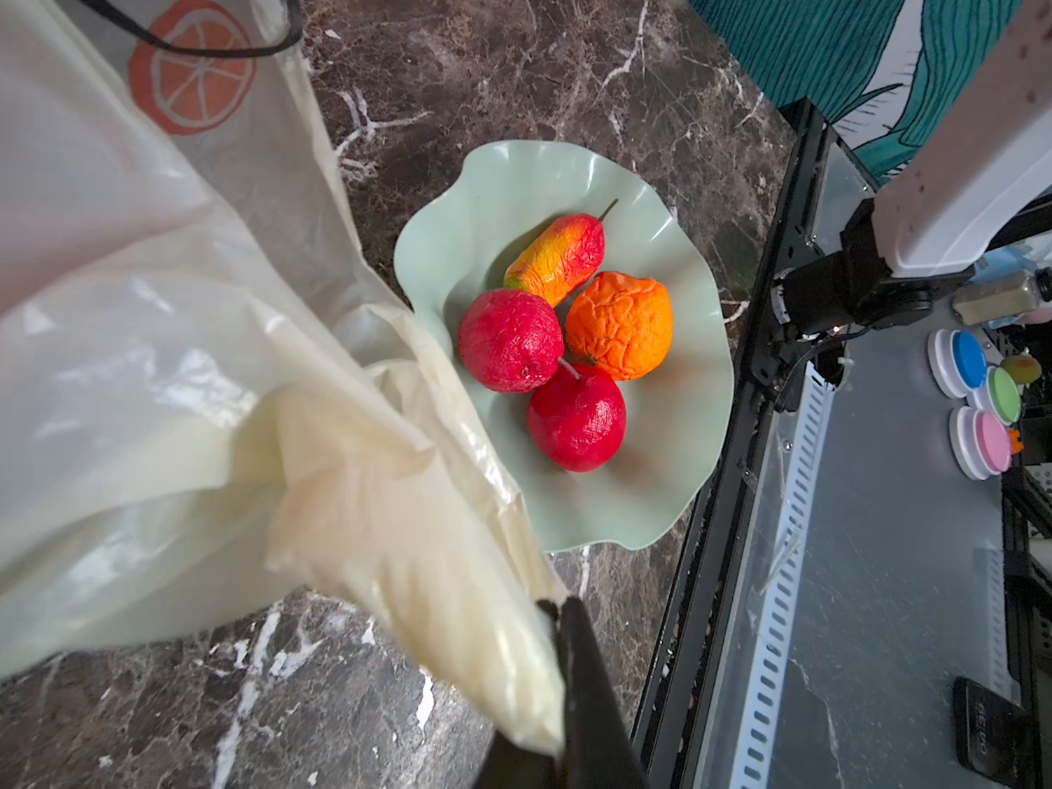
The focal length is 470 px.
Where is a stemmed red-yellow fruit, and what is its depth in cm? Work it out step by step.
Pixel: (558, 258)
Edges: (546, 228), (592, 274)
Apparent size = sqrt((592 - 546)^2 + (274 - 228)^2) = 65 px
True size ≈ 3.9 cm
Depth = focal length * true size / apparent size = 470 * 3.9 / 65 = 28.2 cm
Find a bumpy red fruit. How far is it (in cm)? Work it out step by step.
Pixel: (509, 339)
Edges: (458, 341), (563, 341)
Apparent size = 563 - 458 = 105 px
True size ≈ 5.7 cm
Depth = focal length * true size / apparent size = 470 * 5.7 / 105 = 25.5 cm
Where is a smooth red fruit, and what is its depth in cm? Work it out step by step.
Pixel: (576, 419)
Edges: (544, 453), (615, 382)
Apparent size = sqrt((615 - 544)^2 + (453 - 382)^2) = 100 px
True size ≈ 5.6 cm
Depth = focal length * true size / apparent size = 470 * 5.6 / 100 = 26.3 cm
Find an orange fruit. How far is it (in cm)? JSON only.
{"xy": [618, 325], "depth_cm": 28.2}
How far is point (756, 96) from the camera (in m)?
0.55
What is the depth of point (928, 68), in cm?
53.7
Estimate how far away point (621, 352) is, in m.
0.29
